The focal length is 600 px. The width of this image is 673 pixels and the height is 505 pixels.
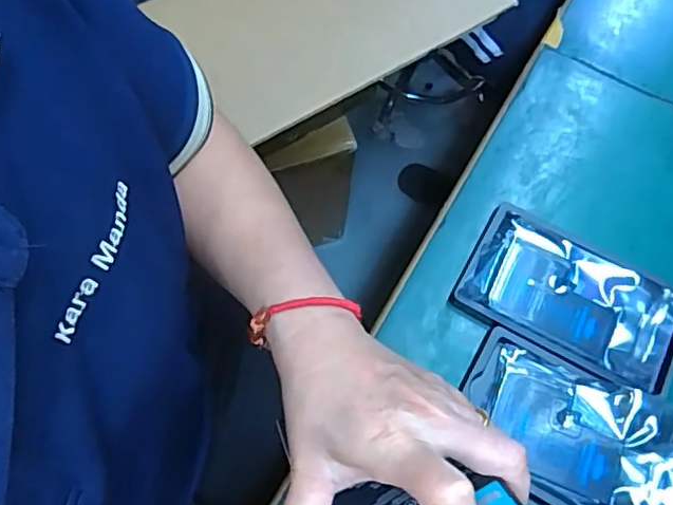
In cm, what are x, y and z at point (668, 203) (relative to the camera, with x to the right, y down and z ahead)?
(27.2, -4.0, 49.6)

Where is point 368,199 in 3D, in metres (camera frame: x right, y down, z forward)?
(0.067, -0.114, 1.290)

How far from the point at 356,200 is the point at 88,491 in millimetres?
1065

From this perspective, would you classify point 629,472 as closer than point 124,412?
No

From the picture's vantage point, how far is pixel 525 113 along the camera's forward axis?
0.505 meters

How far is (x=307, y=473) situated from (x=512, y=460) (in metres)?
0.100

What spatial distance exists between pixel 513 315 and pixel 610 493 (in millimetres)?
131

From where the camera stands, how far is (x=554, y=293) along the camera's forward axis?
1.467ft

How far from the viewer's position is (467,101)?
1.285 m

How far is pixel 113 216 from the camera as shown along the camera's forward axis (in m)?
0.252

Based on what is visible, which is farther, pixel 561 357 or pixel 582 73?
pixel 582 73

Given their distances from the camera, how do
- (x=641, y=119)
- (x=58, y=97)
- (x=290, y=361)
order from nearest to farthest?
(x=58, y=97)
(x=290, y=361)
(x=641, y=119)

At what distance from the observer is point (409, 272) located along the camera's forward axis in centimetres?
46.7

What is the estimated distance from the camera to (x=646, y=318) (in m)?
0.444

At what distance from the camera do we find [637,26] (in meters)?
0.557

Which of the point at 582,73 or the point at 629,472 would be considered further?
the point at 582,73

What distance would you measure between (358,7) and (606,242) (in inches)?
11.98

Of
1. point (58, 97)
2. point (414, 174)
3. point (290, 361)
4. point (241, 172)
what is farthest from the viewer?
point (414, 174)

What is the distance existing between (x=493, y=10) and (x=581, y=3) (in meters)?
0.081

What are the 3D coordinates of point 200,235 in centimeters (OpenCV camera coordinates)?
(-8.2, -1.0, 36.4)

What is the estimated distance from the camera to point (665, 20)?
1.839 feet

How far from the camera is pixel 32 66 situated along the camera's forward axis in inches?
8.27

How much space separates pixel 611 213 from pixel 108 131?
393mm
